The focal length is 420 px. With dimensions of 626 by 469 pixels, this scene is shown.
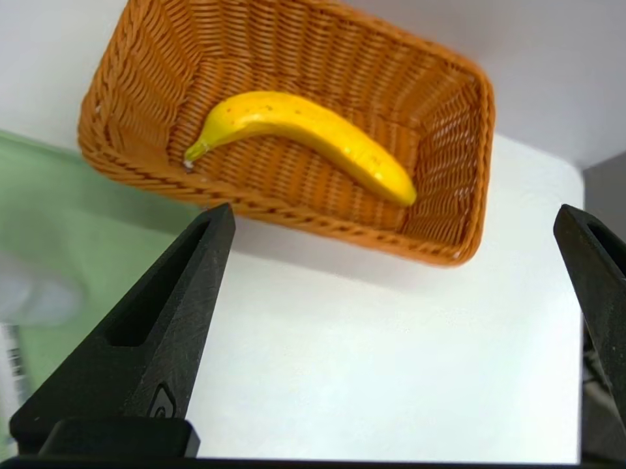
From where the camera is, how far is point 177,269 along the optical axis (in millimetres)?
98

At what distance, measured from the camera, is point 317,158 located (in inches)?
15.60

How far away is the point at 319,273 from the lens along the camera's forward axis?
1.248 ft

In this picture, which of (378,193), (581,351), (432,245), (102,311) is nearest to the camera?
(432,245)

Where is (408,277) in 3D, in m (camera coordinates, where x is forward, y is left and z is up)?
(0.398, -0.092, -0.041)

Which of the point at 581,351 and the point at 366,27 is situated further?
the point at 581,351

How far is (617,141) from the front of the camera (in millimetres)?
429

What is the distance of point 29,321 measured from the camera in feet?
0.912

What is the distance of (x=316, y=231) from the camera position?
11.81 inches

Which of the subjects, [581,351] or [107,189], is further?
[581,351]

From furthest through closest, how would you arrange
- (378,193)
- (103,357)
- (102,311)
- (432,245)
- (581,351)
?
(581,351), (378,193), (102,311), (432,245), (103,357)

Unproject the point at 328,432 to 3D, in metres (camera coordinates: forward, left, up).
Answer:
(0.347, -0.014, -0.163)

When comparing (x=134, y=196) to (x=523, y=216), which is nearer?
(x=134, y=196)

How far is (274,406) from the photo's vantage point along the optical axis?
0.344 meters

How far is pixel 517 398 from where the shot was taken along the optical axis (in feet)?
1.276

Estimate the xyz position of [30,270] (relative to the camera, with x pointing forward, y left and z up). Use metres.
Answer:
(0.247, 0.154, -0.020)

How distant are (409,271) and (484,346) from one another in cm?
10.4

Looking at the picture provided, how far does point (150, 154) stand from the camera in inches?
13.21

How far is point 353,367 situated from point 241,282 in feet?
0.397

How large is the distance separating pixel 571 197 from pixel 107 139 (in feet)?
1.549

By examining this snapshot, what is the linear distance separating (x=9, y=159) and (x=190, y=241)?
32.2 centimetres

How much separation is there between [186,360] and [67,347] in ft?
0.930

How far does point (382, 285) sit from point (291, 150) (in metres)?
0.150
